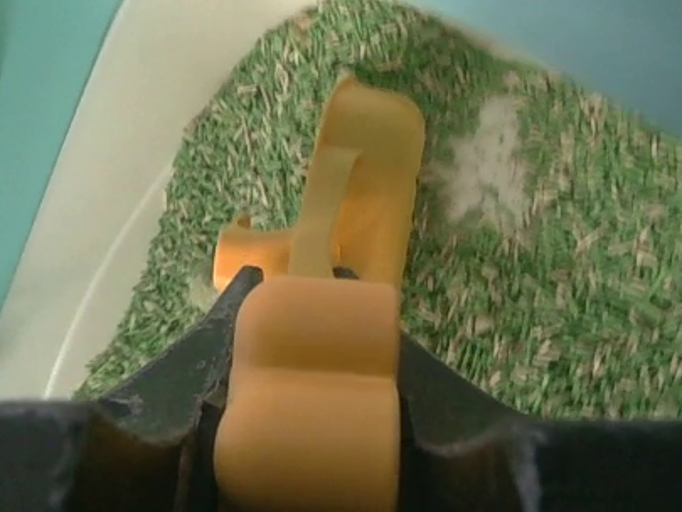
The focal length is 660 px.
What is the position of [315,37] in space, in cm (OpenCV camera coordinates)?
(-1.1, -9.1, 26.9)

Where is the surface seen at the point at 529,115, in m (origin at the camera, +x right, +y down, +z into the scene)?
(0.069, -0.052, 0.242)

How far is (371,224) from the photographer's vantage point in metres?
0.169

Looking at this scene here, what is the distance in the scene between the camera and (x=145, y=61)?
0.840 ft

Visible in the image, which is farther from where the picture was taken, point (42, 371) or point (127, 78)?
point (42, 371)

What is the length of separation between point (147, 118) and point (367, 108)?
130mm

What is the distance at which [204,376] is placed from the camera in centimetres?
8.8

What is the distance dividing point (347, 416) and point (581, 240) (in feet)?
0.598

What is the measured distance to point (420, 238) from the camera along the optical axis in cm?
26.7

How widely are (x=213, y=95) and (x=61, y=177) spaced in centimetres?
7.6

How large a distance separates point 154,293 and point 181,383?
24.7 centimetres

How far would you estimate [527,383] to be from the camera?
9.34 inches

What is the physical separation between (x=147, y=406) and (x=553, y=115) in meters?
0.199

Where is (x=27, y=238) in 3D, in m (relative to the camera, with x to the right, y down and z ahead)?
(-0.127, -0.007, 0.260)

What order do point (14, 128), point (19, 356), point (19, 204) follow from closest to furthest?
point (14, 128)
point (19, 204)
point (19, 356)

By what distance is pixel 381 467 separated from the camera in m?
0.070

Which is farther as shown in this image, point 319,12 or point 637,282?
point 319,12

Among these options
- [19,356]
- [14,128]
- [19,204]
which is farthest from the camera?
[19,356]

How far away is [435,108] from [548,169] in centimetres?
5.0

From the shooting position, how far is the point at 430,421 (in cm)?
7.9

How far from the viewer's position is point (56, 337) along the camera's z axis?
1.009ft

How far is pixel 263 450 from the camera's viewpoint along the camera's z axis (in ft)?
0.236

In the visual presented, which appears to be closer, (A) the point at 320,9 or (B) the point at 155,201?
(A) the point at 320,9
